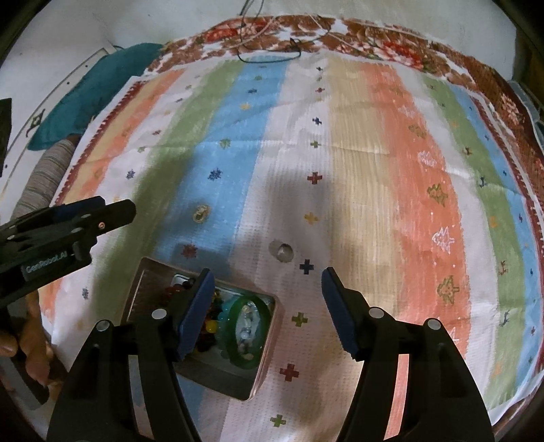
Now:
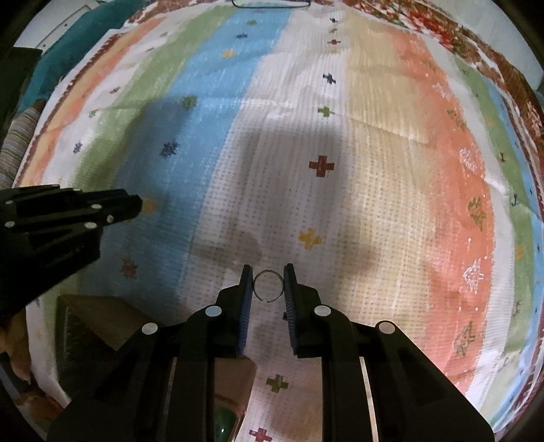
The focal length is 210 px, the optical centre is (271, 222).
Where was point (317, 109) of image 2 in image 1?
[310, 144]
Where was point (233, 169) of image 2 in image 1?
[261, 184]
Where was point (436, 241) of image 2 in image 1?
[401, 215]
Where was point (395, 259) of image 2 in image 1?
[369, 228]
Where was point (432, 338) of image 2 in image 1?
[412, 283]
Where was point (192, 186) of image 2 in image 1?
[235, 196]
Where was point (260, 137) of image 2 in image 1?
[276, 164]
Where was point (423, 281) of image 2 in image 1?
[395, 243]
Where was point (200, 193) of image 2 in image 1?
[241, 199]
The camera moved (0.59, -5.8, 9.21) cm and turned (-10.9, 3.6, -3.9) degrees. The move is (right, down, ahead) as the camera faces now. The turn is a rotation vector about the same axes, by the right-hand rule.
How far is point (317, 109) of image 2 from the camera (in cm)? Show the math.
Match in image 1: (310, 144)
Lens distortion: too large to triangulate
Depth: about 17.2 cm
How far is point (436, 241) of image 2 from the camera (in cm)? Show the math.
Match in image 1: (401, 215)
Lens distortion: too large to triangulate
Depth: about 14.1 cm
